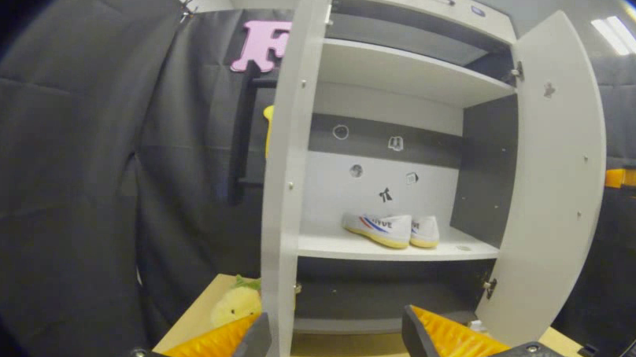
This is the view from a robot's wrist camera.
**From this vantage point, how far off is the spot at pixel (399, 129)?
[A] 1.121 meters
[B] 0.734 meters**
[B] 0.734 meters

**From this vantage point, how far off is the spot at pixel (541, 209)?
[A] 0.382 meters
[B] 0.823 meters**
[A] 0.382 meters

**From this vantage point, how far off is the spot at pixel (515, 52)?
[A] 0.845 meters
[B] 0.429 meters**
[B] 0.429 meters

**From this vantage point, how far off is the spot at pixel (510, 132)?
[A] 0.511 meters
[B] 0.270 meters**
[A] 0.511 meters

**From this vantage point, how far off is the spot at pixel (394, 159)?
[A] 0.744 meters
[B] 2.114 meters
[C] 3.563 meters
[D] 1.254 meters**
[A] 0.744 meters

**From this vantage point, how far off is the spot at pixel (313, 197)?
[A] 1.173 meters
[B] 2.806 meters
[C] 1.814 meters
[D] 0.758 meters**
[D] 0.758 meters

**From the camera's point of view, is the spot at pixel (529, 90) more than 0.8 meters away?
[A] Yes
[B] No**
[B] No

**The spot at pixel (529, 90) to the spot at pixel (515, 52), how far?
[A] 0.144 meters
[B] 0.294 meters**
[A] 0.144 meters

